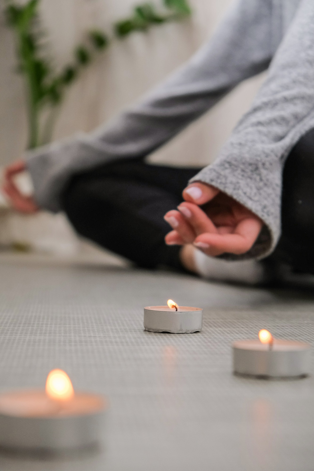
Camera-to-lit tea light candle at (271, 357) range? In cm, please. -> 39 cm.
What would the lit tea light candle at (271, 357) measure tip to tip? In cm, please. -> 4 cm.
